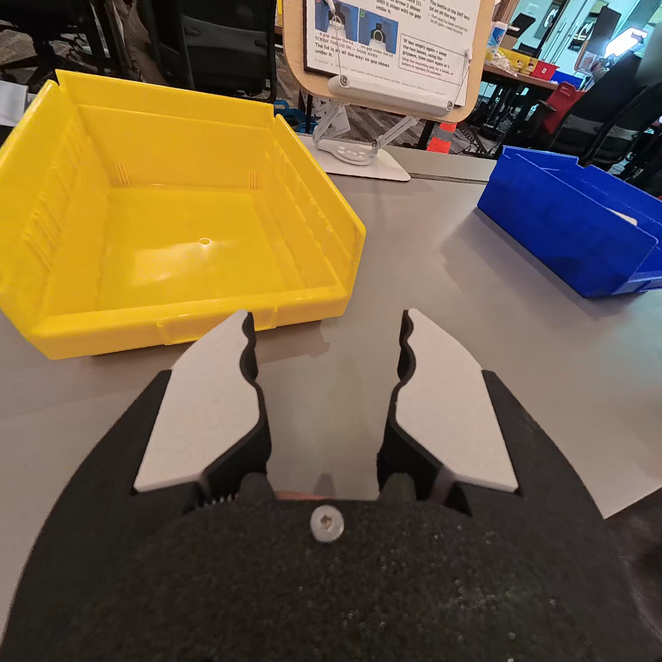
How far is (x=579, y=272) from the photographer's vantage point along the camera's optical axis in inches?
16.00

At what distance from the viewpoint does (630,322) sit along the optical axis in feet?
1.292

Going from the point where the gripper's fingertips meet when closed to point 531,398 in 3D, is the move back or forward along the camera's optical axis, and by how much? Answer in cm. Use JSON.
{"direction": "forward", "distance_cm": 12.3}

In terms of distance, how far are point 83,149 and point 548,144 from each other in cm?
319.4

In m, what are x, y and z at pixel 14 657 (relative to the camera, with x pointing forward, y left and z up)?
(0.039, 0.044, -0.045)

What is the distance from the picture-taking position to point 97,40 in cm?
162.5

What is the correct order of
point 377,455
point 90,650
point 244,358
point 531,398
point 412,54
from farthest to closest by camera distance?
point 412,54, point 531,398, point 377,455, point 244,358, point 90,650

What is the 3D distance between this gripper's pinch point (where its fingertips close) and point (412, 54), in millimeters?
505

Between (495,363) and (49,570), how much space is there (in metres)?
0.324

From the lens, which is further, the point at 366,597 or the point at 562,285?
the point at 562,285

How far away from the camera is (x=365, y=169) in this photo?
0.544 m

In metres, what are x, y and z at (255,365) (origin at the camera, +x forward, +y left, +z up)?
(0.109, 0.030, -0.013)

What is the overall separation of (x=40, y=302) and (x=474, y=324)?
1.213ft

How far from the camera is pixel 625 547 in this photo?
207mm

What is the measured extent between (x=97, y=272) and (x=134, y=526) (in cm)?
27.3

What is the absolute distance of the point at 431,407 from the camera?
2.99 inches

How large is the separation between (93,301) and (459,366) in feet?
0.899

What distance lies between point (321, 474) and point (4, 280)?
0.670 feet

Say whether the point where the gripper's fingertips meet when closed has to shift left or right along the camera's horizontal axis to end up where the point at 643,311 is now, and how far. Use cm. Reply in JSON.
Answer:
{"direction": "right", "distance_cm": 47.5}

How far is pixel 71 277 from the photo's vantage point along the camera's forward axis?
0.202m

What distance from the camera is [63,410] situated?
0.179 metres

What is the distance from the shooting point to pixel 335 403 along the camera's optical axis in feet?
0.726

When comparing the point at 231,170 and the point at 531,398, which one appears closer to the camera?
the point at 531,398

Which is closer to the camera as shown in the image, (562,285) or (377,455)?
(377,455)

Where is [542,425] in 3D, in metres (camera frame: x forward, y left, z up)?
(0.249, -0.190, -0.085)

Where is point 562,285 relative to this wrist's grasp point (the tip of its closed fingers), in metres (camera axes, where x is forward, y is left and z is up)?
(0.278, -0.353, 0.059)

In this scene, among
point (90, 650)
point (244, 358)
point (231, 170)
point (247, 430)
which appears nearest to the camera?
point (90, 650)
